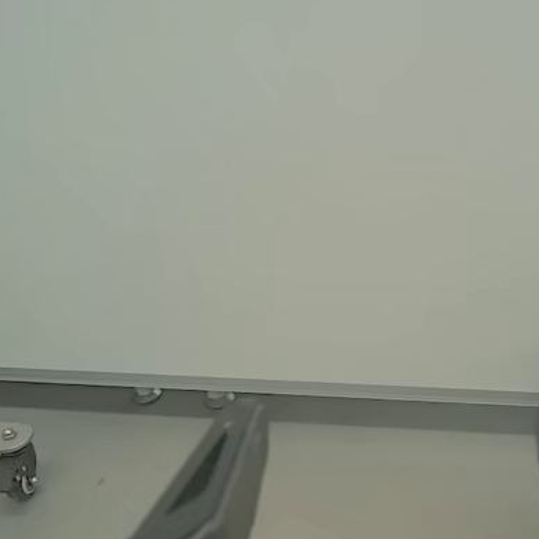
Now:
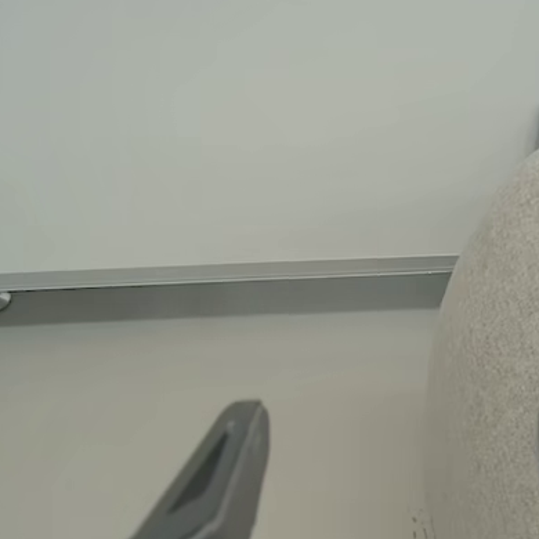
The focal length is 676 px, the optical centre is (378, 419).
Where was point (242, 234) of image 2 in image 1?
[433, 364]
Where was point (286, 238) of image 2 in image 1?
[468, 369]
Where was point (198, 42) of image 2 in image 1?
[427, 226]
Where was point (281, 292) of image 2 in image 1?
[450, 411]
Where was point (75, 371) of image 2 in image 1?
[284, 459]
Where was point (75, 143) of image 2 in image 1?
[322, 289]
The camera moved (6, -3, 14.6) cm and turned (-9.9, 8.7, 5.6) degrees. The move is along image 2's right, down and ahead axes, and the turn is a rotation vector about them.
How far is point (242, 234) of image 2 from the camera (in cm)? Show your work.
Match in image 1: (433, 364)
Lens distortion: small
With the camera's turn undone = (433, 364) rotated by (9.9, -8.7, -5.6) degrees = (319, 243)
Parallax in x = 319 - 242 = 77 px
Pixels from centre = 319 - 378 = -59 px
Depth = (focal length · move right - pixels from centre · move ahead) / parallax = (676 · 6 - (-59) · 14.6) / 77 = (4056 - (-861.4)) / 77 = 4917.4 / 77 = 63.9 cm
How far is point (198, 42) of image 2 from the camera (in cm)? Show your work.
Match in image 1: (427, 226)
Lens distortion: small
With the camera's turn undone = (427, 226) rotated by (9.9, -8.7, -5.6) degrees = (297, 92)
Parallax in x = 297 - 198 = 99 px
Pixels from centre = 297 - 378 = -81 px
Depth = (focal length · move right - pixels from centre · move ahead) / parallax = (676 · 6 - (-81) · 14.6) / 99 = (4056 - (-1182.6)) / 99 = 5238.6 / 99 = 52.9 cm
